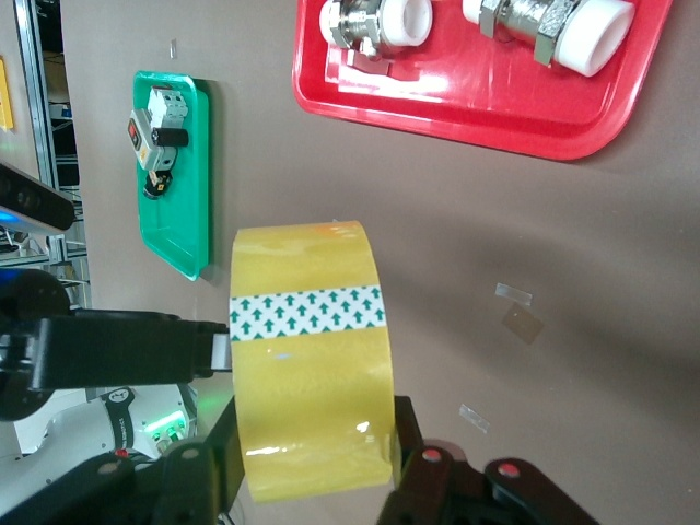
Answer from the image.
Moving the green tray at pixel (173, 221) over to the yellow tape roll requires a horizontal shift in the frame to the right.
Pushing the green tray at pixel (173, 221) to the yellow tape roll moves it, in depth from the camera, closer
